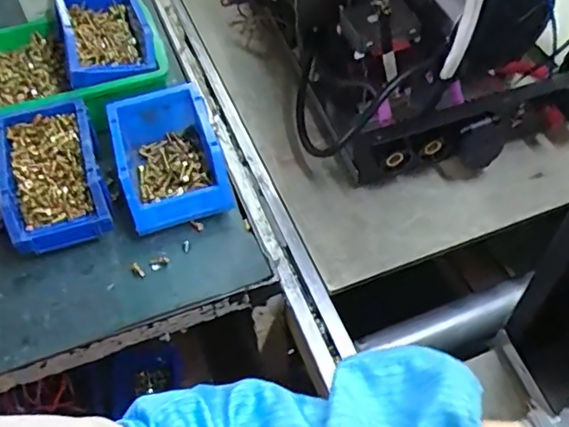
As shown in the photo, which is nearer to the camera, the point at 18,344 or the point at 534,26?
the point at 18,344

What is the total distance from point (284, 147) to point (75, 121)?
0.25 meters

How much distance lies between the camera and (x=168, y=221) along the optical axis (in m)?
0.59

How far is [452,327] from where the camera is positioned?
57.8 centimetres

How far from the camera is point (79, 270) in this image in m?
0.58

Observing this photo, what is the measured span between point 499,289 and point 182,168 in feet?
1.21

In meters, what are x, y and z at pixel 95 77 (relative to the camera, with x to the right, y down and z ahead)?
(-0.225, -0.162, 0.653)

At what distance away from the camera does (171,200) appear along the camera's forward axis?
23.34 inches

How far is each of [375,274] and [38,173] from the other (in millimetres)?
382

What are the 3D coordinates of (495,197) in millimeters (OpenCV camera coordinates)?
(234, -18, 631)

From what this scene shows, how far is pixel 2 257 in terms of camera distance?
0.58 m

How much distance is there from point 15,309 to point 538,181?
1.913ft

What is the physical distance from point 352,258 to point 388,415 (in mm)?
301

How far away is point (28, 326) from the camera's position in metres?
0.54

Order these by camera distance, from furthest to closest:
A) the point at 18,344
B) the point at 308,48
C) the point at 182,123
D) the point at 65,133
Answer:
the point at 308,48, the point at 182,123, the point at 65,133, the point at 18,344

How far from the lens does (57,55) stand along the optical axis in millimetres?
734

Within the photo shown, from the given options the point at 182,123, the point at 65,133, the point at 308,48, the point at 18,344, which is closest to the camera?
the point at 18,344

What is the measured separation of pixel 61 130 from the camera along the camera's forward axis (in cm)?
61.9

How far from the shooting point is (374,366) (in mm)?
336

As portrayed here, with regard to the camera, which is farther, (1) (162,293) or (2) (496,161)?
(2) (496,161)

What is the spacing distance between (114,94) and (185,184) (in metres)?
0.14

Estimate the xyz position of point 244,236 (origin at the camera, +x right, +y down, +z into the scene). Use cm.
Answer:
(-4.3, 2.5, 60.4)

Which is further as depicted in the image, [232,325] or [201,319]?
[232,325]
